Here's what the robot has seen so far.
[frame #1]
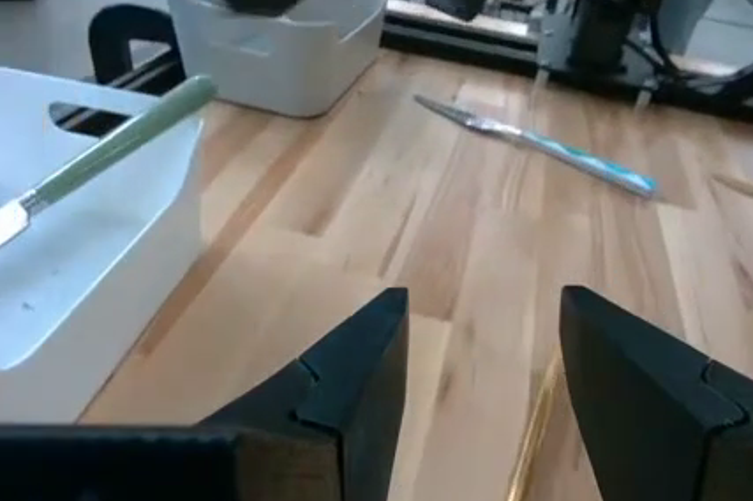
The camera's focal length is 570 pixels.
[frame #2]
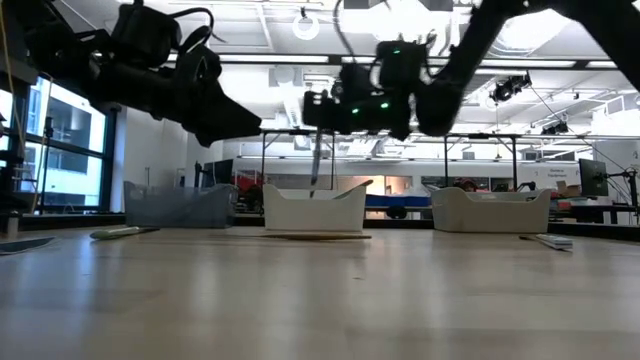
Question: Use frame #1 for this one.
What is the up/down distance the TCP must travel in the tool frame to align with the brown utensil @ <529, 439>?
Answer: down by 128 millimeters

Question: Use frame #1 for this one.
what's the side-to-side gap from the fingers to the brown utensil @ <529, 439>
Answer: right by 30 millimeters

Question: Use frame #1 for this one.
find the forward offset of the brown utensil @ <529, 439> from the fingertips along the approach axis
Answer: about 111 millimeters

